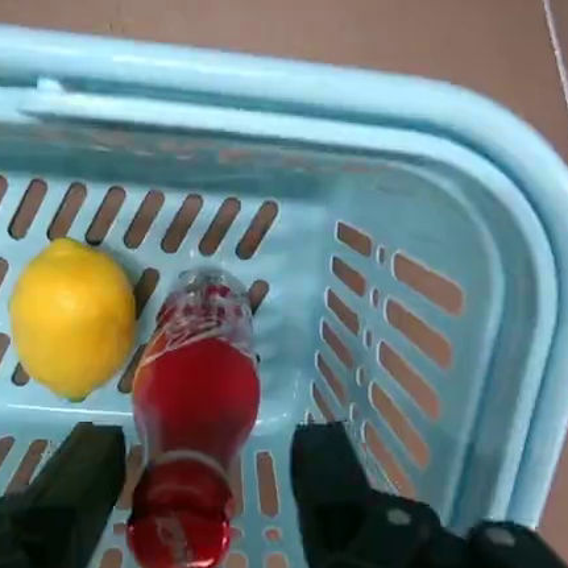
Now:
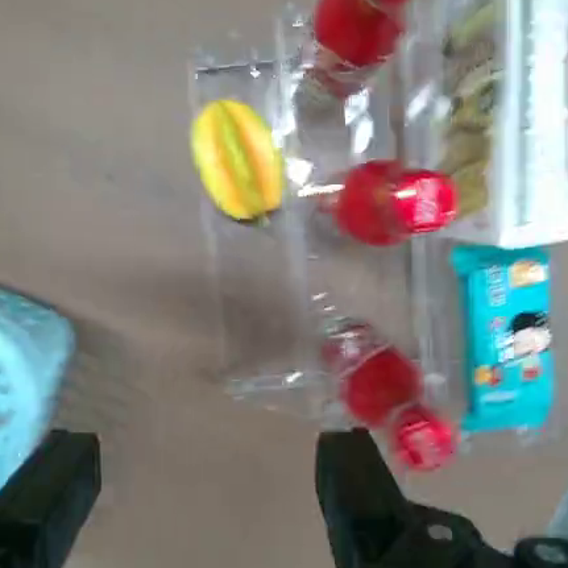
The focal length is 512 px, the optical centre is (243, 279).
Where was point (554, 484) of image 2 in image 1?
out of view
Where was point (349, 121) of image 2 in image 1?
out of view
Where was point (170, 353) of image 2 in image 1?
hidden
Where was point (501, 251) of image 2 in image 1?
out of view
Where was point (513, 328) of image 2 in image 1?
out of view
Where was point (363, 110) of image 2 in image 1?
out of view
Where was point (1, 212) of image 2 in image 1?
[154, 21]
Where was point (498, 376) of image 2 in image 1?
out of view
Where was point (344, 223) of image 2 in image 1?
out of view
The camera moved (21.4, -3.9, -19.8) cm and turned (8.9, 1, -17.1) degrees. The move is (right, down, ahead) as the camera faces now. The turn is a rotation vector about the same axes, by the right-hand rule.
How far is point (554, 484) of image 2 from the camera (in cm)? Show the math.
Match in image 1: out of view, so can't triangulate
Depth by eye ~ 51.8 cm
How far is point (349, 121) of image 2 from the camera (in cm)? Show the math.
Match in image 1: out of view, so can't triangulate
Depth by eye ~ 47.2 cm
